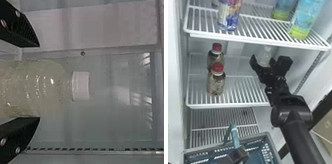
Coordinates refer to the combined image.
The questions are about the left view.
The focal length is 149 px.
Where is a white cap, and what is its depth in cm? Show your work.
Location: (80, 85)
Edge pixels: (80, 72), (80, 98)
Size in the image = 98 - 72 = 26 px
Real size ≈ 2.7 cm
Distance from the camera = focal length * real size / size in the image = 149 * 2.7 / 26 = 15.5 cm
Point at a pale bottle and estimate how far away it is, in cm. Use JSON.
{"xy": [42, 87], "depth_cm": 14.2}
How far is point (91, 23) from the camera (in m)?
0.286
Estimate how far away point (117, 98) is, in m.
0.305
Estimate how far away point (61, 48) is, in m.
0.293
